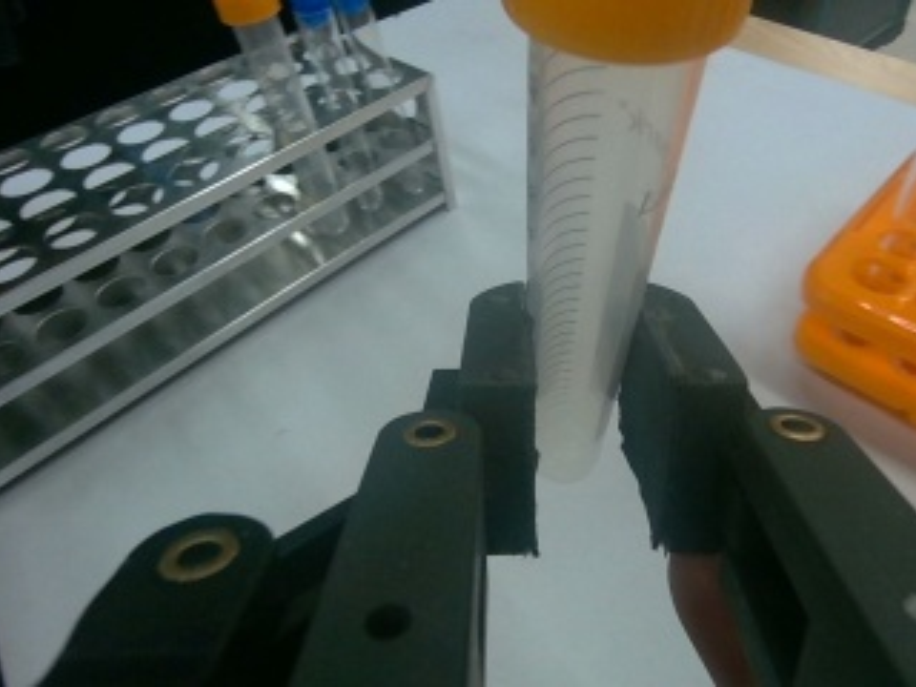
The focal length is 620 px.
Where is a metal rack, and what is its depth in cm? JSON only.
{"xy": [138, 236], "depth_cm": 22.3}
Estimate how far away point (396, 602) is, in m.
0.05
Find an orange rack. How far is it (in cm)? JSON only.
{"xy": [897, 336], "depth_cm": 19.9}
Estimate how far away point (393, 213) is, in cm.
31.0
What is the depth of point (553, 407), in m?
0.10
